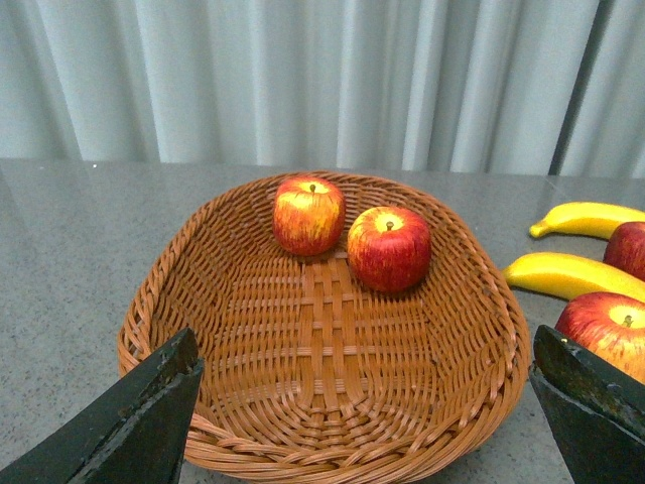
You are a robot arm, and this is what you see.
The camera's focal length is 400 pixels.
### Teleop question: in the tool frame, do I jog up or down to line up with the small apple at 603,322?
down

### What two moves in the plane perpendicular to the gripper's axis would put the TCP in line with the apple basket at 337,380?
right by 0.1 cm / down by 13.7 cm

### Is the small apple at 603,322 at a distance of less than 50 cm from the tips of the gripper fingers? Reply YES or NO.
YES

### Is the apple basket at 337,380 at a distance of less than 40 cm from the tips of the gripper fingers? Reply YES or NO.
YES

